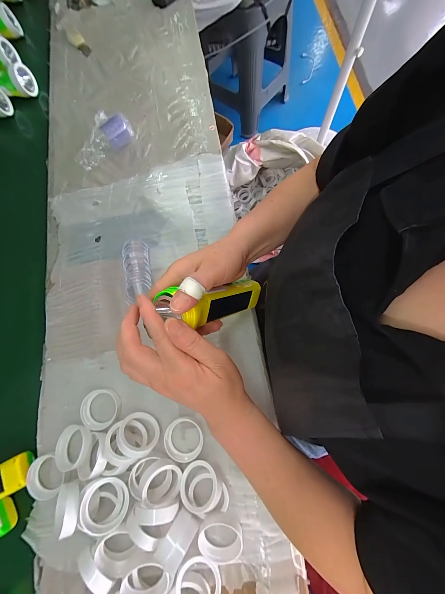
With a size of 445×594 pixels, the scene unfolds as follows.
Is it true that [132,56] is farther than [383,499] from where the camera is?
Yes

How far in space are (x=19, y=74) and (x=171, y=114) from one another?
0.261m

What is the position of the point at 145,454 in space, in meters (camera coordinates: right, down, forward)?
(-0.096, 0.194, 0.299)

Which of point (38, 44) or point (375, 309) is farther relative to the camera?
point (38, 44)

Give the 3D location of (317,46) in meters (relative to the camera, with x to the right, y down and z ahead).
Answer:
(0.477, -1.259, 1.222)

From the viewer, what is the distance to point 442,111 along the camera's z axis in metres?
0.153

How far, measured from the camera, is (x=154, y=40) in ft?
1.532

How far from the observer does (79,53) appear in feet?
1.468

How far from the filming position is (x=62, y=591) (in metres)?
0.298

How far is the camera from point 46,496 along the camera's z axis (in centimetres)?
31.1

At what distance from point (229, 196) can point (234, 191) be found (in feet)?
1.950

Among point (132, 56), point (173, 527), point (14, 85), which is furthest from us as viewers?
point (132, 56)

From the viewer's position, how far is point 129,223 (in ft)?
1.377

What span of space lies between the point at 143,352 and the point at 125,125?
401mm

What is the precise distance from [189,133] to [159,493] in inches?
22.59

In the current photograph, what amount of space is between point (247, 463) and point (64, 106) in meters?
0.626

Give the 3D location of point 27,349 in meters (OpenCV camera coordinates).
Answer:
(-0.337, 0.091, 0.419)

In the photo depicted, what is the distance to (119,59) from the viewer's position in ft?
1.497

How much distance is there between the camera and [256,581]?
0.961ft

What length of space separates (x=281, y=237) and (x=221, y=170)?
202mm

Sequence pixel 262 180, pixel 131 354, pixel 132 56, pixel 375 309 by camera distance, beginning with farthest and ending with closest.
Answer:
pixel 262 180 → pixel 132 56 → pixel 131 354 → pixel 375 309

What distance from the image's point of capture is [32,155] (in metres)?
0.496

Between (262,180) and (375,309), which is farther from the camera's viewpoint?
(262,180)
